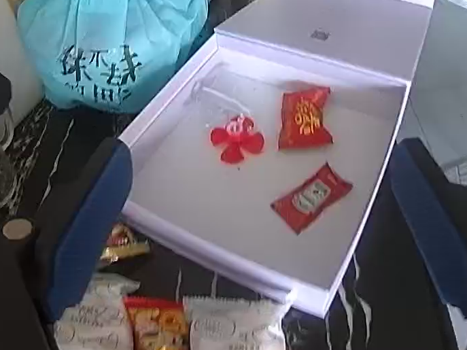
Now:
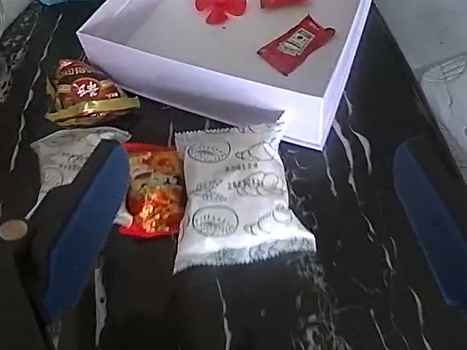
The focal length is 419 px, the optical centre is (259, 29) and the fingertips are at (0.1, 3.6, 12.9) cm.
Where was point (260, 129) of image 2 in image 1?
[265, 309]
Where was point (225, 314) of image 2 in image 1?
out of view
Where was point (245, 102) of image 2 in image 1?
[253, 275]
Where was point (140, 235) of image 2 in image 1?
out of view
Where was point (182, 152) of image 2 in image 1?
[189, 316]
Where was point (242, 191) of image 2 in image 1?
out of view
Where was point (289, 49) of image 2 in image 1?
[303, 205]
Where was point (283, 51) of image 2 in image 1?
[296, 207]
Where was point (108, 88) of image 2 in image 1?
[118, 233]
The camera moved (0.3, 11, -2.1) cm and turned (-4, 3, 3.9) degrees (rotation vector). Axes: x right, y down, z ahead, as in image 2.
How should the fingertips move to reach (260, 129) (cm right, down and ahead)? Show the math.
In image 1: (265, 309)
Lens distortion: too large to triangulate
Depth ≈ 28.2 cm
Right of the camera = (x - centre x) * depth / focal length = (260 - 259) * 28.2 / 419 = 0.1 cm
Down from the camera = (y - centre y) * depth / focal length = (129 - 29) * 28.2 / 419 = 6.7 cm
From the fingertips = (right, down, depth) - fingertips = (0.1, 6.7, 28.2) - (0.1, 3.6, 12.9) = (0.0, 3.1, 15.3) cm
Between the fingers? no
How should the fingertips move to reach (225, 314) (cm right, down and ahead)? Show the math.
In image 1: out of view, so can't triangulate
Depth ≈ 22.0 cm
Right of the camera ≈ -2.2 cm
Down from the camera ≈ 18.0 cm
From the fingertips = (right, down, depth) - fingertips = (-2.2, 18.0, 22.0) - (0.1, 3.6, 12.9) = (-2.3, 14.4, 9.1) cm
Between the fingers? no
